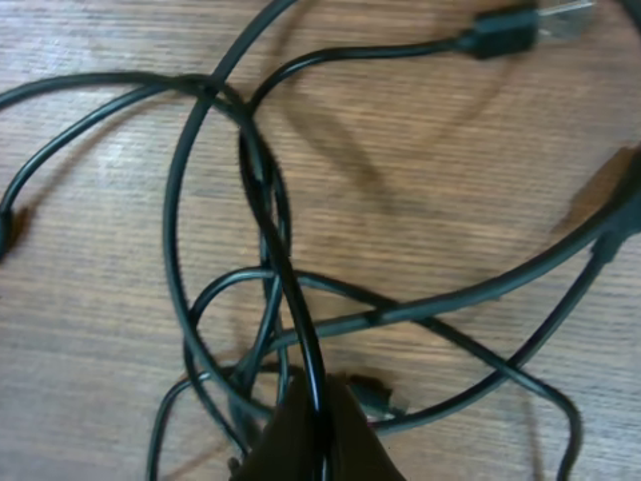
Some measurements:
> Give me the depth of the flat USB plug @ (525,24).
A) 4.8 inches
B) 2.3 inches
A) 4.8 inches
> Can you tell if the spot at pixel (119,225) is more than 14 inches away from the camera?
A) No
B) Yes
A) No
> How far does the spot at pixel (522,458) lie from the point of view of this shot?
A) 3.0 inches
B) 6.4 inches
C) 1.4 inches
D) 13.5 inches
B) 6.4 inches
> What depth would a depth sensor at the camera report for the spot at pixel (139,321)?
A) 3.3 inches
B) 6.5 inches
B) 6.5 inches
> depth of the spot at pixel (104,202)
A) 12.5 inches
B) 25.7 inches
C) 52.9 inches
D) 6.1 inches
D) 6.1 inches
> what is distance between the flat USB plug @ (525,24) and the spot at pixel (419,143)
A) 0.8 inches
B) 0.4 inches
C) 1.7 inches
C) 1.7 inches
